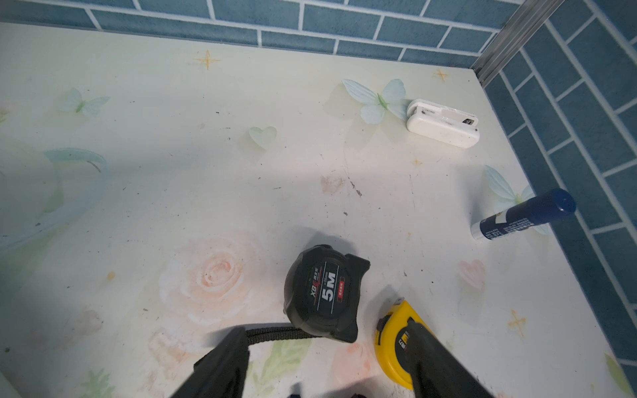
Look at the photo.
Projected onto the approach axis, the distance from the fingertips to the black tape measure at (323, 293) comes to 0.076 metres.
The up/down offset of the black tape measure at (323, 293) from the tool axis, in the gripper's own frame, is 0.057 metres down.
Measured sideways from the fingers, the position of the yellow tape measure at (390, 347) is 0.059 metres right.
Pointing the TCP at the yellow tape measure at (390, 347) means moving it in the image down.
